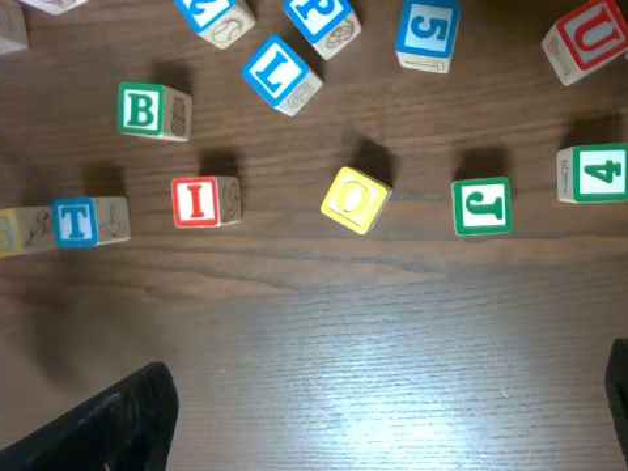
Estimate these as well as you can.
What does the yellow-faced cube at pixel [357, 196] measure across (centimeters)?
3.0 centimeters
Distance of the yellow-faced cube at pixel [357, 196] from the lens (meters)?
0.240 meters
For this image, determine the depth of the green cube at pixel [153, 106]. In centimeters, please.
25.0 centimeters
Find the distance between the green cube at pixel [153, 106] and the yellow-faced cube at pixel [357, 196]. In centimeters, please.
13.4 centimeters
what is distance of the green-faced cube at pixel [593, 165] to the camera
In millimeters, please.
222 millimeters
